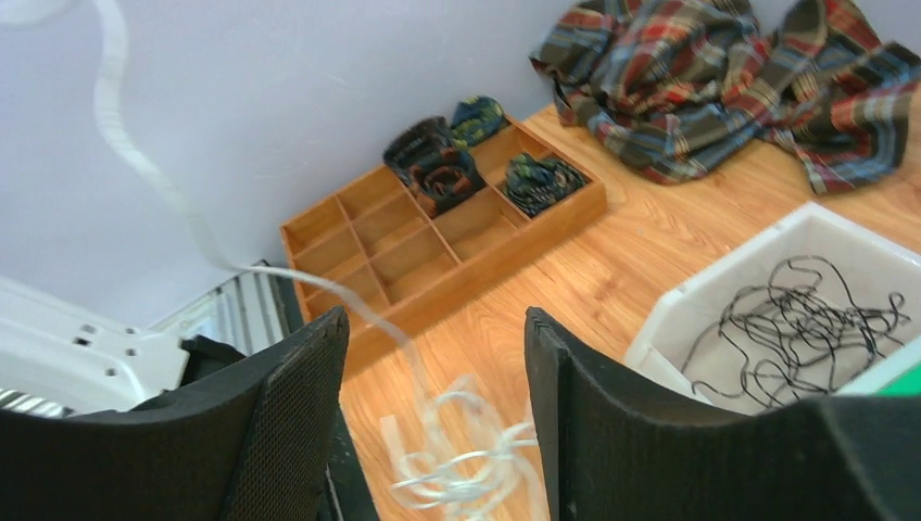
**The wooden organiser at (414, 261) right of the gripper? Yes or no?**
No.

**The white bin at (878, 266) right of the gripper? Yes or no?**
Yes.

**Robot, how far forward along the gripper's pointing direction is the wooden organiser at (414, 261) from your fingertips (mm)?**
Around 273 millimeters.

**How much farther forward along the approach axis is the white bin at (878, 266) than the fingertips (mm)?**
Around 120 millimeters.

